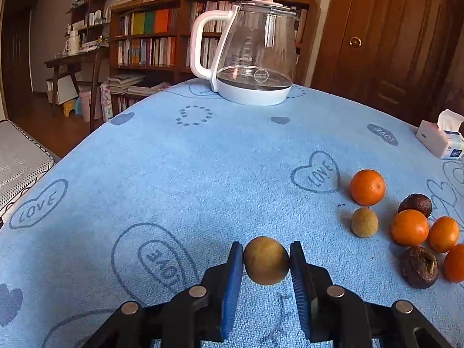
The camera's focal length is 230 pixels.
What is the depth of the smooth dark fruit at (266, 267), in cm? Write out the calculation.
Physical span ~ 2.7 cm
Edge pixels: (266, 236), (266, 285)
Apparent span = 285 - 236 = 49 px
Distance = focal length * physical span / apparent span = 230 * 2.7 / 49 = 12.7 cm
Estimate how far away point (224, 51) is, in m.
0.345
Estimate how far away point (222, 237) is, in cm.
17.2
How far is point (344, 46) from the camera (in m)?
1.125
